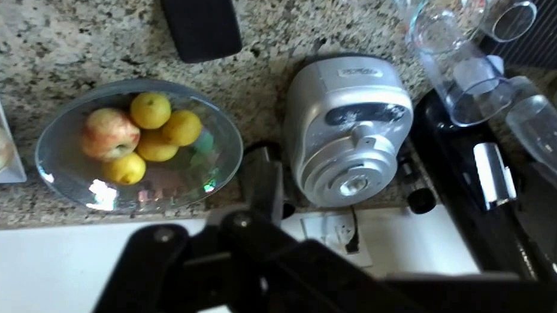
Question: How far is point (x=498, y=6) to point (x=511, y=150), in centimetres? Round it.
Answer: 35 cm

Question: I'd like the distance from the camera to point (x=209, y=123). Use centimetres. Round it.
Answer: 72 cm

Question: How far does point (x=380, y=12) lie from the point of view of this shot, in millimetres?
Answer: 698 mm

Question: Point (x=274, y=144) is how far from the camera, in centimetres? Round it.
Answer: 89 cm

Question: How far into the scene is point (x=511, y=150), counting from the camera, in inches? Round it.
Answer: 34 in

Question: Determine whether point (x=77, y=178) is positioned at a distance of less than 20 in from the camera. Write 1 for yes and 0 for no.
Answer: 0

